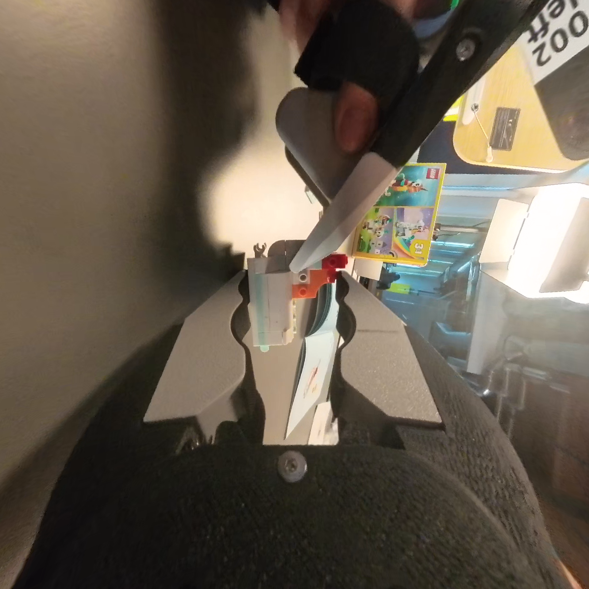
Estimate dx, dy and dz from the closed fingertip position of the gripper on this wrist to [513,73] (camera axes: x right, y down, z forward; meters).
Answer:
(0.380, -0.371, 0.276)

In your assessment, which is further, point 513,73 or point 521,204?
point 521,204

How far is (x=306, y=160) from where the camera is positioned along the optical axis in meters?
0.111

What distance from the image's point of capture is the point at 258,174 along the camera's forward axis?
149mm

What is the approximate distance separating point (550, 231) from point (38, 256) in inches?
28.78

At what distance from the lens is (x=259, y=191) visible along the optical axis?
0.507ft

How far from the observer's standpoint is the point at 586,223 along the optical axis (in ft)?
1.439

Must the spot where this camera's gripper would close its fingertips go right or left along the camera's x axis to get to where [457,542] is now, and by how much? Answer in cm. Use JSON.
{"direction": "right", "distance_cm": 2.7}

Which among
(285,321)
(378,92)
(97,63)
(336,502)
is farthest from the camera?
(285,321)

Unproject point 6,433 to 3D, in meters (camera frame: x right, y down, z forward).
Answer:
(-0.074, 0.036, 0.064)

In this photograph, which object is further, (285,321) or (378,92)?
(285,321)

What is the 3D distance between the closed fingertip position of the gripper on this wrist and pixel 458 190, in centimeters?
583.1

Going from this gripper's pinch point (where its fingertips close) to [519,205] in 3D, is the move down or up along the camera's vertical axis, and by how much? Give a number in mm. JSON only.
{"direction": "up", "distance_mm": 227}

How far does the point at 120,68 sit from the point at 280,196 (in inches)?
4.52

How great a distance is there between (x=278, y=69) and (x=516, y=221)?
2.686 ft

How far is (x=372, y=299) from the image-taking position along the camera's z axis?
4.22 inches

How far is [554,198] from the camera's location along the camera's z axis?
494mm

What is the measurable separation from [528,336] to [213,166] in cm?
500.5

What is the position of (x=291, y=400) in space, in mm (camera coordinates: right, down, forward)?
(-4, 126, 296)

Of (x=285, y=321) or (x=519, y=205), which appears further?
(x=519, y=205)

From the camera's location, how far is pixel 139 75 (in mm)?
78

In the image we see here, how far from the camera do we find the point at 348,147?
0.336 ft

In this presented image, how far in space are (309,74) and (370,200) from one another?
62mm

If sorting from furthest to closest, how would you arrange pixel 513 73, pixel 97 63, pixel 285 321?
pixel 513 73, pixel 285 321, pixel 97 63

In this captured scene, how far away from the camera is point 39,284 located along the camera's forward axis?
6.5cm

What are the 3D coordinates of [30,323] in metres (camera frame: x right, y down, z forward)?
(-0.069, 0.007, 0.064)

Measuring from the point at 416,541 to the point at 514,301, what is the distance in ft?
17.511
